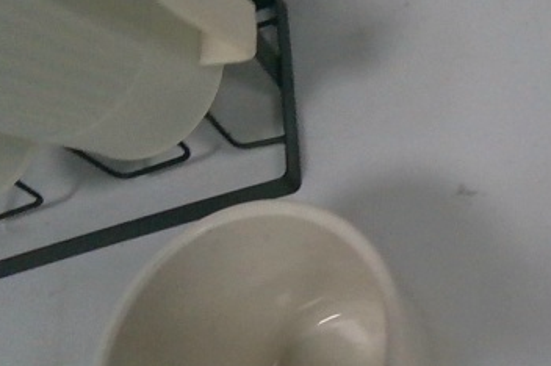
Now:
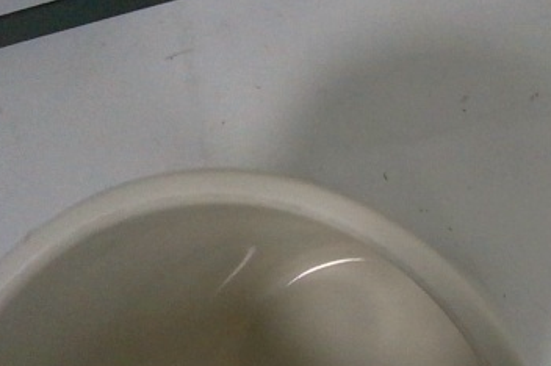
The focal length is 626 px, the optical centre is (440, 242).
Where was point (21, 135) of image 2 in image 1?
out of view
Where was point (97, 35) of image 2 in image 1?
[16, 282]
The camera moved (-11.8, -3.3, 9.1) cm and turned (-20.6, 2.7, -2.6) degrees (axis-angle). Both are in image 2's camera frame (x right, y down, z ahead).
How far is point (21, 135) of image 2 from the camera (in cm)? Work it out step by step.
Same point in image 1: out of view, so can't triangulate
Depth ≈ 19.6 cm
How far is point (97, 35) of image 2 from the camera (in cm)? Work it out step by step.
Same point in image 1: (16, 282)
Lens distortion: too large to triangulate
Depth ≈ 19.3 cm
